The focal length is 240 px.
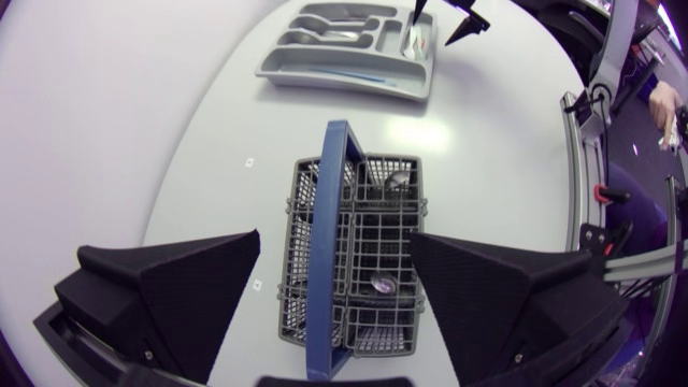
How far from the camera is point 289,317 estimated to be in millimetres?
236

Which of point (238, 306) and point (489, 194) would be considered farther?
point (238, 306)

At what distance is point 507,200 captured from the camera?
31.8 centimetres

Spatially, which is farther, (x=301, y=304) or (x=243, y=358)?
(x=243, y=358)

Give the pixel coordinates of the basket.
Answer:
(360,231)

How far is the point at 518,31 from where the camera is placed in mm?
422

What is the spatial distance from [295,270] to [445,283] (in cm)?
20.9

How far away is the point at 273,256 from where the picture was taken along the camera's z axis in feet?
1.259

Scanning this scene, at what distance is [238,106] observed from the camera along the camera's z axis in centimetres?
53.0

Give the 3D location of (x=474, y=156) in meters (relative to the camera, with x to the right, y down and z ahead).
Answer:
(0.234, -0.031, 0.357)

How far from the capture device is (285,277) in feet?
0.799

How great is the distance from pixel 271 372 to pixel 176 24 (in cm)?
79.2

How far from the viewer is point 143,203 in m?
0.480

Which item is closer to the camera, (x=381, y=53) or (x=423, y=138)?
(x=423, y=138)

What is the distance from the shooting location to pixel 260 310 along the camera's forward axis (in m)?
0.355

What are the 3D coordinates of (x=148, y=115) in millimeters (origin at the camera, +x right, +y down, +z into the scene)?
(-448, -145, 452)

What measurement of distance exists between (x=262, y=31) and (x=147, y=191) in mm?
566

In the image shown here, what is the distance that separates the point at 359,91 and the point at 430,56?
162 mm
